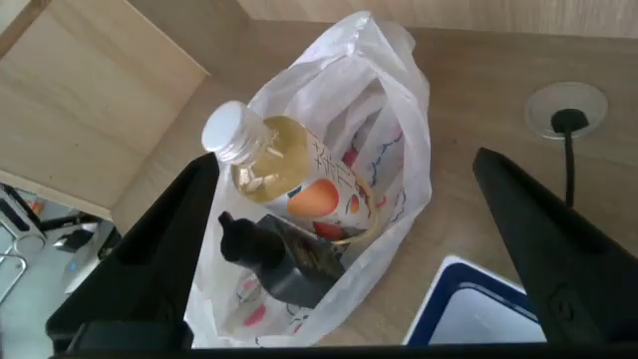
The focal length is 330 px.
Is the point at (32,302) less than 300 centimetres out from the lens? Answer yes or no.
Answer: Yes.
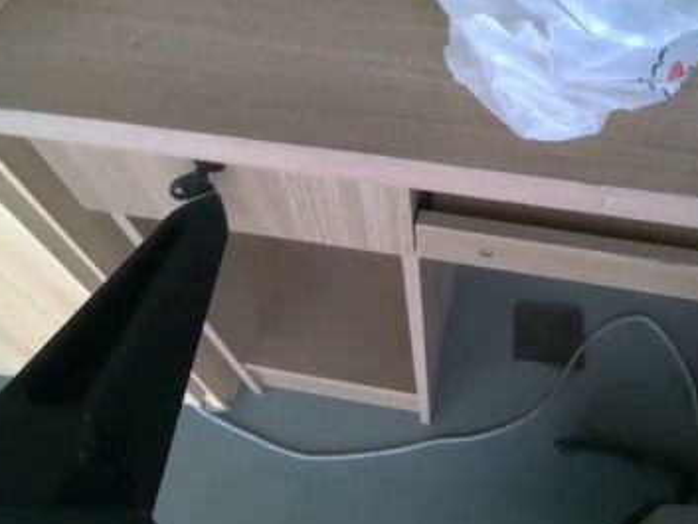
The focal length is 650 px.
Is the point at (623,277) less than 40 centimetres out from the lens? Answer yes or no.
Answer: No.
